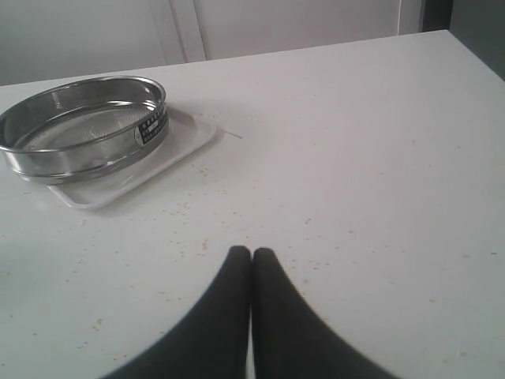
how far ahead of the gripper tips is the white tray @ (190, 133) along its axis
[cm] 38.9 cm.
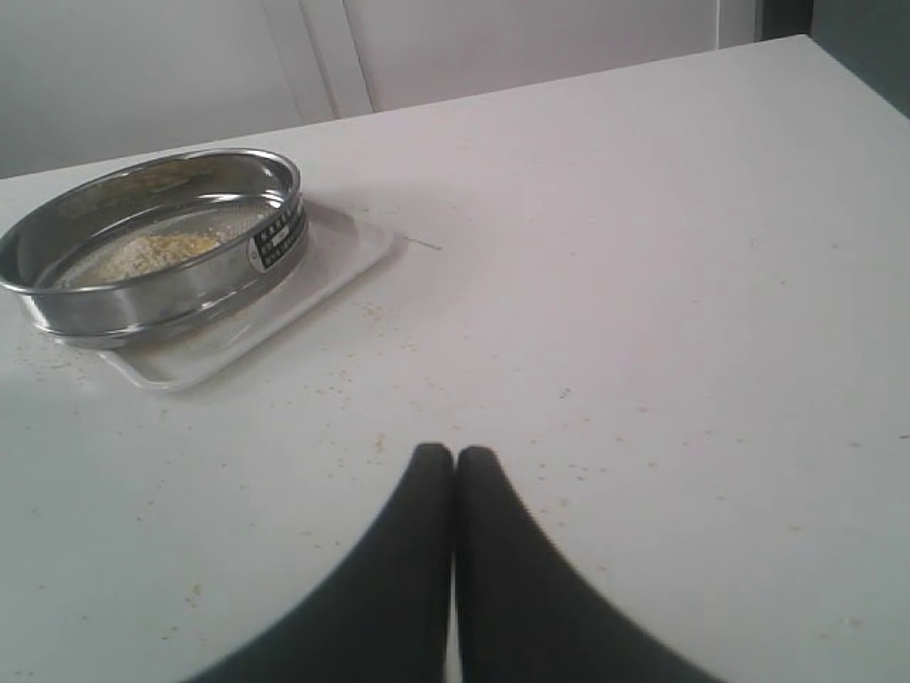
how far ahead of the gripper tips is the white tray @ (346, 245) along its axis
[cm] 39.1 cm.
